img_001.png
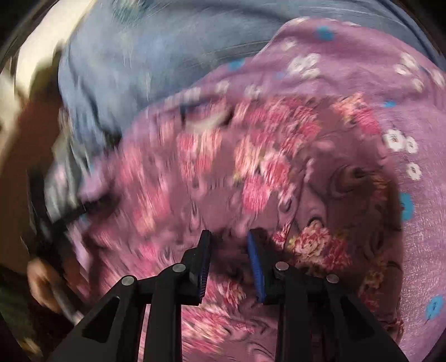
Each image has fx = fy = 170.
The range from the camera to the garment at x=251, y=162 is 5.2 in.
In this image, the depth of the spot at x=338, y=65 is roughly 5.0 in.
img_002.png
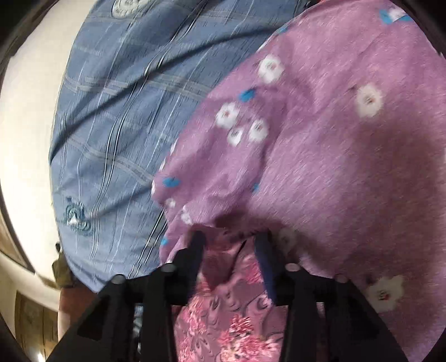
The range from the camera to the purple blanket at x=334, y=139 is 3.8 in.
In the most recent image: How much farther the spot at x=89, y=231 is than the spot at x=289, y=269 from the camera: 10.6 in.
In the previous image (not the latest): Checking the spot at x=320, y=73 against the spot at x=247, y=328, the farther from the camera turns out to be the spot at x=320, y=73.
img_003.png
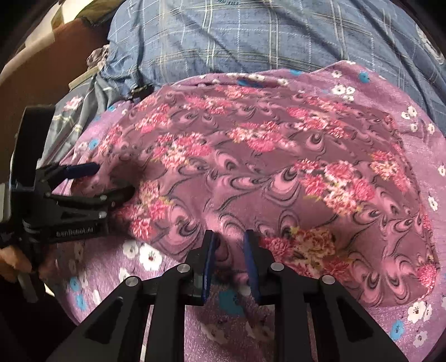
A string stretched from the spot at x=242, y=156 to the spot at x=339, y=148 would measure 4.1 in.
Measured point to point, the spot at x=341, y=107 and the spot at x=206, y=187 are 9.6 in apart.
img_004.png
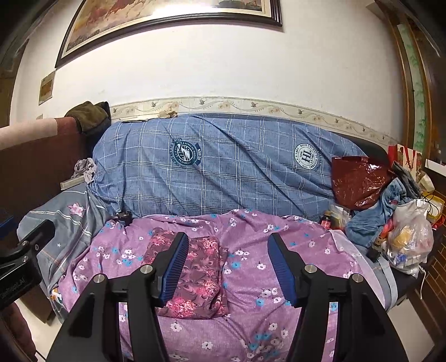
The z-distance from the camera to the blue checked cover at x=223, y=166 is 27.8 in.
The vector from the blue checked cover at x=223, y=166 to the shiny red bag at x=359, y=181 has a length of 24.6 in.
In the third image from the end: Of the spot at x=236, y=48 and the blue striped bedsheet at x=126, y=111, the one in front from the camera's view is the spot at x=236, y=48.
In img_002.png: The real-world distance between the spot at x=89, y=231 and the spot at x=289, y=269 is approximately 19.1 in.
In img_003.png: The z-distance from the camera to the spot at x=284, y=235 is 4.5 in.
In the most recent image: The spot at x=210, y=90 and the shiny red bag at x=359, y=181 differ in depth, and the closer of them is the shiny red bag at x=359, y=181.
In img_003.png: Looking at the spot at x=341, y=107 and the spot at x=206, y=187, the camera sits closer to the spot at x=206, y=187.
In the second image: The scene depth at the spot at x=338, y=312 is 1.8 in.
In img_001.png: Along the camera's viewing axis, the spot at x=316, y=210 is 3.7 in out.
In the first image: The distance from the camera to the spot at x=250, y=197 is 4.9 in.
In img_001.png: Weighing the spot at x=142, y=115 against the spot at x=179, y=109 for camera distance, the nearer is the spot at x=179, y=109.
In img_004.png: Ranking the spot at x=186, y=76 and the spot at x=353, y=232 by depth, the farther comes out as the spot at x=186, y=76.
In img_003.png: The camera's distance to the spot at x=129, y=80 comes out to 15.1 in.
